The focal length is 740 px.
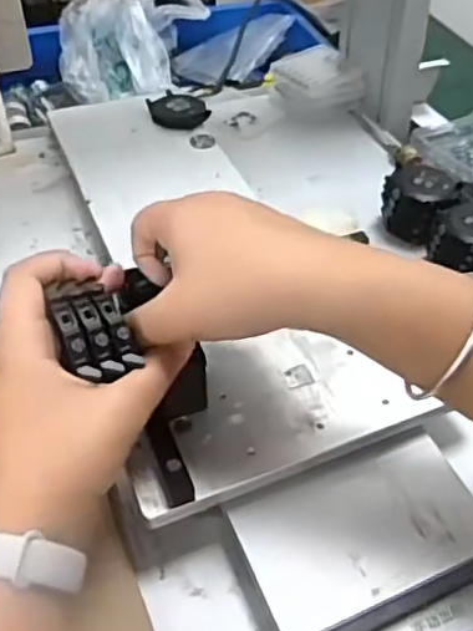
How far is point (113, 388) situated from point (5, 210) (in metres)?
0.313

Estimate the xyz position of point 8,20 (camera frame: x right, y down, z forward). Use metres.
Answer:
(-0.122, -0.160, 0.406)

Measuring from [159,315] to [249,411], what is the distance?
0.088 meters

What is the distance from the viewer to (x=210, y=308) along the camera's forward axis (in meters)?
0.335

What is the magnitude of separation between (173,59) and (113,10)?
0.387ft

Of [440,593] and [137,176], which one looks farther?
[137,176]

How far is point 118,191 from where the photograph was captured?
22.59 inches

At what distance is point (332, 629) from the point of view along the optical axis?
344 mm

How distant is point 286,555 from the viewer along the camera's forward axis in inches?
14.23

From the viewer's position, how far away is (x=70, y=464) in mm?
316

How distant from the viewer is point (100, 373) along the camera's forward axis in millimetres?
336

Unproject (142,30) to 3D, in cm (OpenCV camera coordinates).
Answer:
(-11.3, -34.8, 89.8)

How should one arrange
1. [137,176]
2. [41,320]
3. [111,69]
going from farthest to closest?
[111,69]
[137,176]
[41,320]

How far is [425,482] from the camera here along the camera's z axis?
1.268 ft

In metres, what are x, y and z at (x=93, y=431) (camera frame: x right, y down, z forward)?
(-0.059, 0.048, 0.322)

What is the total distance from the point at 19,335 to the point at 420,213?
31.7cm

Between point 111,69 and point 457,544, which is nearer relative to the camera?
point 457,544

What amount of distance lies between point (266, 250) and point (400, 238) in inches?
10.34

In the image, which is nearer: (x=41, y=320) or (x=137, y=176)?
(x=41, y=320)

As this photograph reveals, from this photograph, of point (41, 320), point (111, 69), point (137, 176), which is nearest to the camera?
point (41, 320)

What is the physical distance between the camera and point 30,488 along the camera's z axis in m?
0.312

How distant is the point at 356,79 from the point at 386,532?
465mm

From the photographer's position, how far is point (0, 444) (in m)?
0.322
